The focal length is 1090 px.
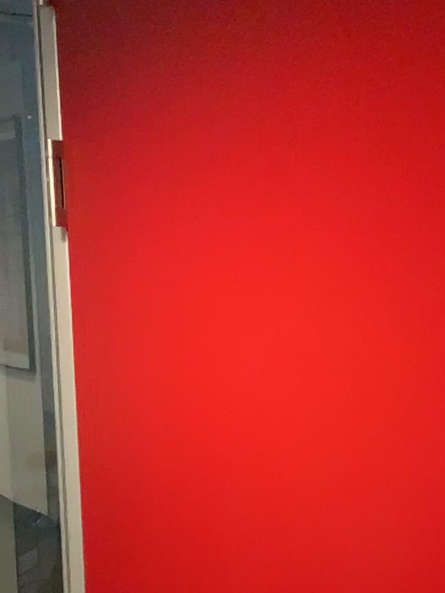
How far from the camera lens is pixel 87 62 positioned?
1481mm

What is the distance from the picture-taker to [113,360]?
148cm

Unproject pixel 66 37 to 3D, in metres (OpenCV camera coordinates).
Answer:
(-0.21, -0.35, 1.51)

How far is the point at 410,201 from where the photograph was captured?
0.96 metres

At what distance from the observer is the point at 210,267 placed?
49.0 inches

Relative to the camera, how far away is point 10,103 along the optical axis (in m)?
2.04

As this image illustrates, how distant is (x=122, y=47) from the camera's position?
4.56 ft

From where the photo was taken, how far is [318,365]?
1084 mm

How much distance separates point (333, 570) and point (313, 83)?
481 mm

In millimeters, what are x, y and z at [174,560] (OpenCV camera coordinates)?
(-60, 331, 1349)

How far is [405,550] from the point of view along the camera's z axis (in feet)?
3.25

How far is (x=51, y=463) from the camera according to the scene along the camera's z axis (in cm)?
204

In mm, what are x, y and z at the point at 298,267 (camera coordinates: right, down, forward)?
(76, -28, 1103)
